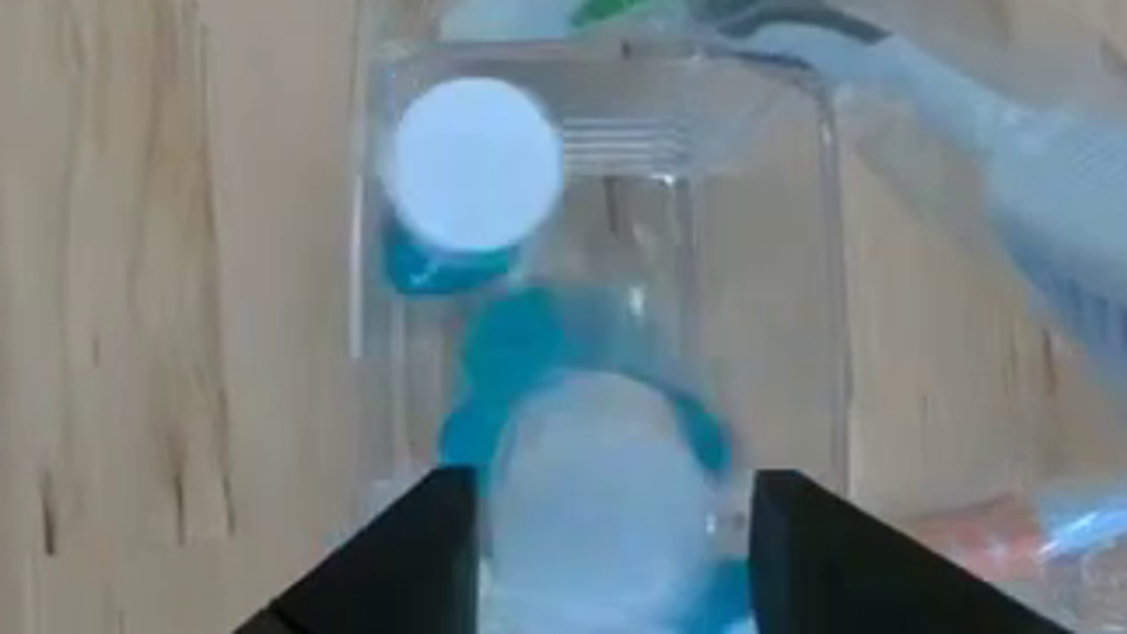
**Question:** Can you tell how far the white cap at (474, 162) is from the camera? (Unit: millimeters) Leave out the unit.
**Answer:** 144

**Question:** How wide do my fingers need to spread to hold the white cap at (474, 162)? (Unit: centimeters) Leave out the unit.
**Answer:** 2.2

